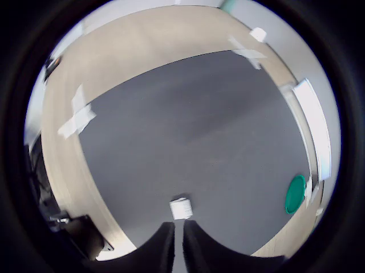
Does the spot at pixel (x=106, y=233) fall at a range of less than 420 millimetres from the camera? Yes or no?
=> yes
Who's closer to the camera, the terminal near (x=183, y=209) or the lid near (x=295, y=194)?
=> Closer: the terminal
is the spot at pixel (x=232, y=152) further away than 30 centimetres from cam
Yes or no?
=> no
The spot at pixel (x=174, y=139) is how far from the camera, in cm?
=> Close to 21.5 centimetres.
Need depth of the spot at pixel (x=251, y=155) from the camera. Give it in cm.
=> 22.7 centimetres from the camera.
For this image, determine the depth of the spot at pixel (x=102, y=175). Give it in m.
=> 0.191 metres from the camera.
